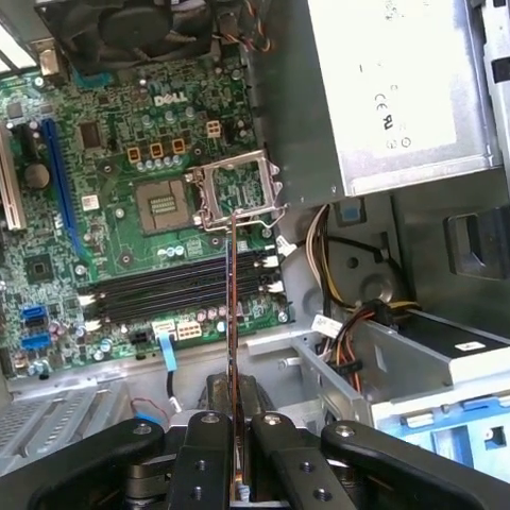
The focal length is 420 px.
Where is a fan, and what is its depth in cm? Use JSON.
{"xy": [103, 36], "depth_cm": 24.4}
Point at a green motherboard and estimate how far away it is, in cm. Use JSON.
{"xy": [108, 202], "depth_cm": 34.5}
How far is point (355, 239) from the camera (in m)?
0.364
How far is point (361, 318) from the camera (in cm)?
31.8
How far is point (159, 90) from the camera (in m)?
0.341
